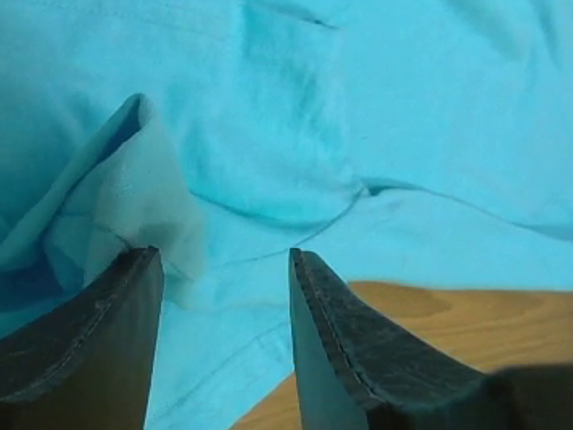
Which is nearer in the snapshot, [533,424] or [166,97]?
[533,424]

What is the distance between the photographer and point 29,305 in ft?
0.54

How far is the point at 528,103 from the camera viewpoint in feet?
1.30

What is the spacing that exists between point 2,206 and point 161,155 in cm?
4.6

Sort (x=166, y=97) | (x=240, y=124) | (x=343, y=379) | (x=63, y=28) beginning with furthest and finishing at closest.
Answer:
1. (x=240, y=124)
2. (x=166, y=97)
3. (x=63, y=28)
4. (x=343, y=379)

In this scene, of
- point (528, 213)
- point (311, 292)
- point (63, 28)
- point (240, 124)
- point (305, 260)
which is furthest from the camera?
point (528, 213)

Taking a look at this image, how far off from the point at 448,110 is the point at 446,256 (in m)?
0.08

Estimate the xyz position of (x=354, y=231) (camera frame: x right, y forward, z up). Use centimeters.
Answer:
(2.9, 27.8, -0.7)

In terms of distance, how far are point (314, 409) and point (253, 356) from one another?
182mm

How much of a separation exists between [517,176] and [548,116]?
4.8 centimetres

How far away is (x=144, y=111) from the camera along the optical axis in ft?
0.52

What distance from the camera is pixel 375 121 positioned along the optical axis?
0.964 feet

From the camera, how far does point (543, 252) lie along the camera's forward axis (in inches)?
16.20

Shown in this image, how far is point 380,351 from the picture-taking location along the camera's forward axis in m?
0.09

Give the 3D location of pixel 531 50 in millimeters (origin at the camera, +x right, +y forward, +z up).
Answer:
(148, 386, 100)

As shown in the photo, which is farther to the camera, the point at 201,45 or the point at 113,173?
the point at 201,45

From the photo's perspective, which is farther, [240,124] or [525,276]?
[525,276]

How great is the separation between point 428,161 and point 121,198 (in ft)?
0.72

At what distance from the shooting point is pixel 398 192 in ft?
0.99

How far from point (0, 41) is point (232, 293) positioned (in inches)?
4.82

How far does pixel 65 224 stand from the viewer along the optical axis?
15.6cm

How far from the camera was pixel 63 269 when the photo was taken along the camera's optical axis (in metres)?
0.16

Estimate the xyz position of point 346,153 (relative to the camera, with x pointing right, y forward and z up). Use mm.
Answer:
(26, 282, 27)
